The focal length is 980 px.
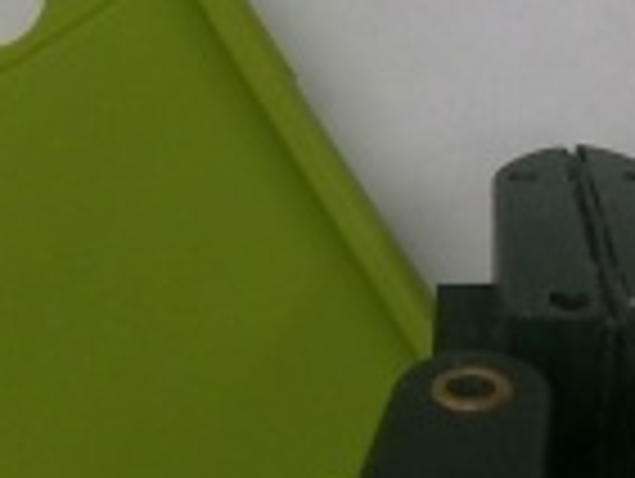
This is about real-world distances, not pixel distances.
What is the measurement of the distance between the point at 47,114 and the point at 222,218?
0.03 m

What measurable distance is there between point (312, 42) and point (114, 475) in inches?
2.27

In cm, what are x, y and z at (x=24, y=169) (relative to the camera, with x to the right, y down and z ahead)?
(-3.6, -0.9, 13.1)

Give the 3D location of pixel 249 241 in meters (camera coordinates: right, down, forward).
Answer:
(-0.008, 0.000, 0.121)

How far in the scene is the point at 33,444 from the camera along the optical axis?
12.2 centimetres

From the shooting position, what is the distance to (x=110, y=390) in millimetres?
122

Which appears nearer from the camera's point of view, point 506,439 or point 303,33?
point 506,439

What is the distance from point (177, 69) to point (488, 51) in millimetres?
40

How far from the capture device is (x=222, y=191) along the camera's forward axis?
0.12 metres

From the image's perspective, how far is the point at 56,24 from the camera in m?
0.14

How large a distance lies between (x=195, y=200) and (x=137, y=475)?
33 mm

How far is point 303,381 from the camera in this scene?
0.379 ft

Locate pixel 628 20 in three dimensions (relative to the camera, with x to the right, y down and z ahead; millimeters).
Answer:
(39, -27, 117)

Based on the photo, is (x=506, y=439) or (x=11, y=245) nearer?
(x=506, y=439)

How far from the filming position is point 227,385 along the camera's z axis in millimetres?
118

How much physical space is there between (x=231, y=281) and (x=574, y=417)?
0.189ft

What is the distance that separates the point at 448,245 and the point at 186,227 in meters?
0.03

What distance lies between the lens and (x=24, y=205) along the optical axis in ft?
0.43

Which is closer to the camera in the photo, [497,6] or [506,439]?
[506,439]

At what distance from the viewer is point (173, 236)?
4.87 inches

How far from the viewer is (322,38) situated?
0.418 ft
